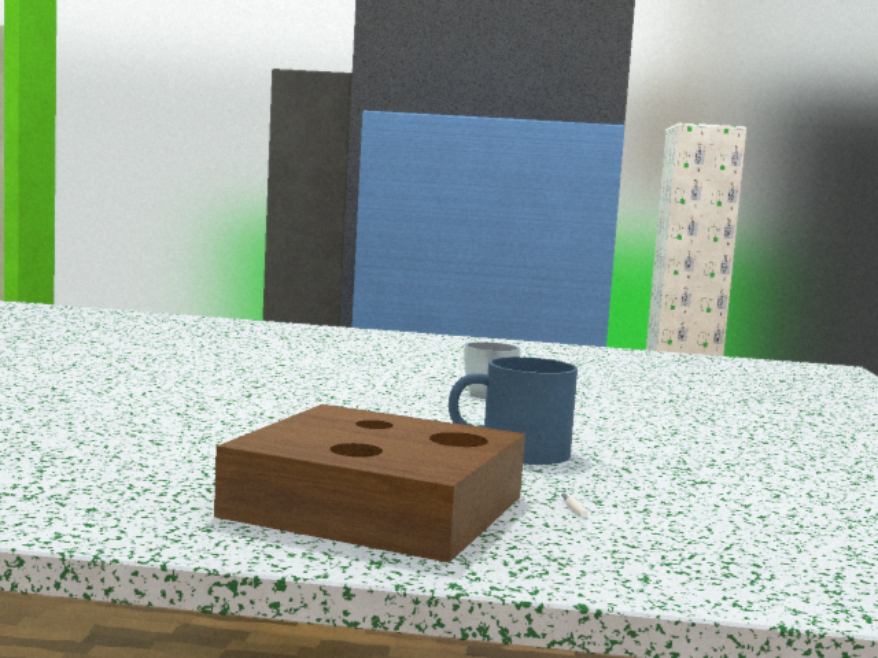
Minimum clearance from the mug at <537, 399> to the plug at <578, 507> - 104 millimeters
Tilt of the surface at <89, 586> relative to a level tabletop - 90 degrees
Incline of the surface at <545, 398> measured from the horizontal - 90 degrees
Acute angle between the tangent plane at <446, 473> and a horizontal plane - 0 degrees
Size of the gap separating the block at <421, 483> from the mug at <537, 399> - 100 millimeters
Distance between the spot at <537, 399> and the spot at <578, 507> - 156 millimeters
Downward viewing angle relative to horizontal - 8 degrees
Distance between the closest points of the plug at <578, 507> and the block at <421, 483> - 33 millimeters
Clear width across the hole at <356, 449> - 39 millimeters
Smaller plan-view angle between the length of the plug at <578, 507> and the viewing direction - 13 degrees
